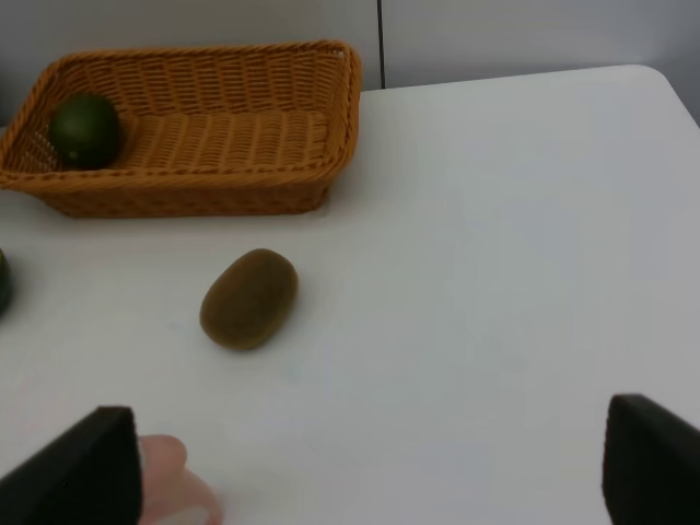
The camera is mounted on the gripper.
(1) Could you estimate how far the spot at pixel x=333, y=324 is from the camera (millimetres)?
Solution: 476 millimetres
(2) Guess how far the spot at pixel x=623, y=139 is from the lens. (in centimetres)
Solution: 58.8 centimetres
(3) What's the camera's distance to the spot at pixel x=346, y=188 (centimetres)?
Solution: 57.4 centimetres
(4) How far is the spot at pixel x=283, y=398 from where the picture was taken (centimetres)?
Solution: 43.7 centimetres
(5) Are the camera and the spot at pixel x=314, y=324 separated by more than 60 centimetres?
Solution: No
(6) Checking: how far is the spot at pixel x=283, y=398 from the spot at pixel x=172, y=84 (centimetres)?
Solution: 36.6 centimetres
